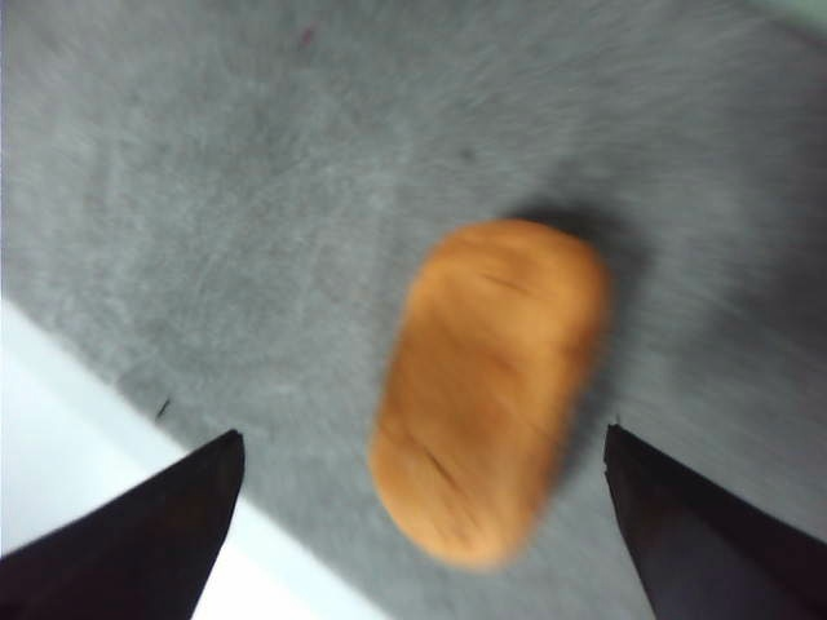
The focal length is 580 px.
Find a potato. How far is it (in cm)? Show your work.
Position in the image: (491, 386)
Opposite edges: (425, 549), (538, 224)
Size in the image = sqrt((538 - 425)^2 + (549 - 224)^2) = 344 px
Real size ≈ 8.1 cm
Distance from the camera = focal length * real size / size in the image = 580 * 8.1 / 344 = 13.7 cm
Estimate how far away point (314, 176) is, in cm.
18.8
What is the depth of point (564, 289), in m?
0.128
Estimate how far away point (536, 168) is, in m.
0.170
